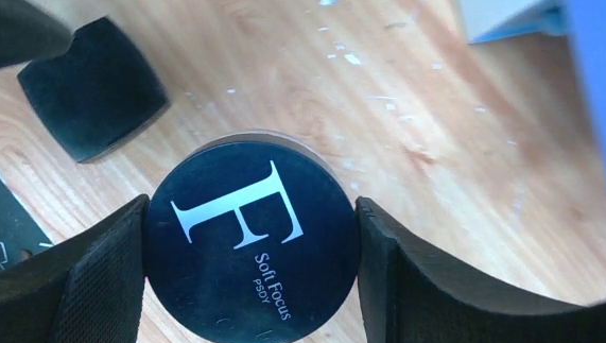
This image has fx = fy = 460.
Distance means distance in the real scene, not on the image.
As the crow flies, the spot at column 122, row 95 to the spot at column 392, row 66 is 16.4 cm.
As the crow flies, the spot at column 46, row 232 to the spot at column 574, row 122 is 33.7 cm.
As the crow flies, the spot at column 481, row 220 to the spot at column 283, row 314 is 19.9 cm.
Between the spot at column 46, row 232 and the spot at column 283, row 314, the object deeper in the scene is the spot at column 46, row 232.
